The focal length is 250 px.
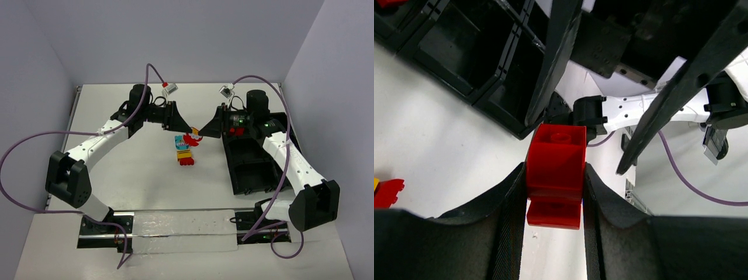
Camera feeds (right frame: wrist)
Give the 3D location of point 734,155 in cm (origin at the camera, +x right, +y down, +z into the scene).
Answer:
(85.6, 7.7, 120.0)

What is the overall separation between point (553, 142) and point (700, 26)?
11.5 centimetres

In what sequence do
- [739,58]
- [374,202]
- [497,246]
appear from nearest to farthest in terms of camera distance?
[497,246], [374,202], [739,58]

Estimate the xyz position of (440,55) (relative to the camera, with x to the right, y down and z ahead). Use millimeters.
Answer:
(-193, -136, 396)

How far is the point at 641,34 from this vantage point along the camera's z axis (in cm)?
17.0

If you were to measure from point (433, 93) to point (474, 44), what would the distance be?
0.137 meters

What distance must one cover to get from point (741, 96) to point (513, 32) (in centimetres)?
40.2

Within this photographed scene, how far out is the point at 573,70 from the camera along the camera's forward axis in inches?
29.50

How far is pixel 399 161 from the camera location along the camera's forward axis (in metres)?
0.324

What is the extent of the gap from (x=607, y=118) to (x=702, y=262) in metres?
0.467

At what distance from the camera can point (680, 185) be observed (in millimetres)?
1420

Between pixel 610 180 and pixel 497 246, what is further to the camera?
pixel 610 180

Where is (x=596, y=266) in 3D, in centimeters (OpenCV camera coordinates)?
(1.2, 4.2, 8.1)

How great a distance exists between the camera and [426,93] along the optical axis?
0.369m

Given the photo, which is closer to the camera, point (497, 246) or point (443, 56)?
point (497, 246)

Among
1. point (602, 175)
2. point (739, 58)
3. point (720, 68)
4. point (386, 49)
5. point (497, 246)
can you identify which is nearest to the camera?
point (497, 246)

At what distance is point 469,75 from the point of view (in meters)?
0.433

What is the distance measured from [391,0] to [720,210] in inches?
70.28

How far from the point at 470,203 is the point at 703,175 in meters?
1.529

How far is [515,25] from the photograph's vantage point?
0.444m

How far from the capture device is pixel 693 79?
14.6 centimetres

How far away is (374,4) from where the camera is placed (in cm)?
32.4

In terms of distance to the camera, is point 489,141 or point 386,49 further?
point 489,141
